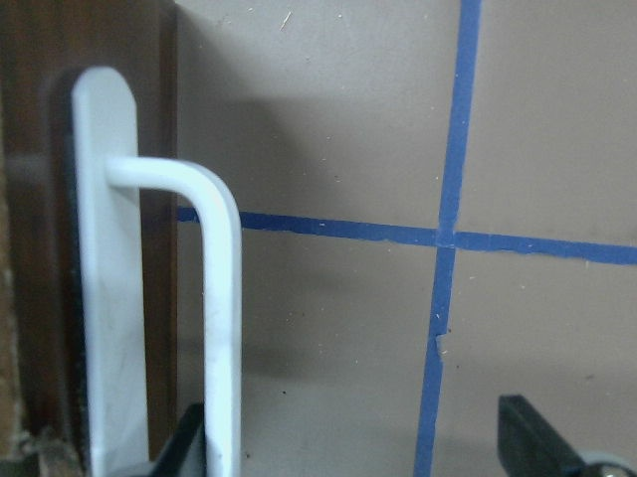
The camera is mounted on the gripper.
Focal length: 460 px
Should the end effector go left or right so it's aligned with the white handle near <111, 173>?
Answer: left
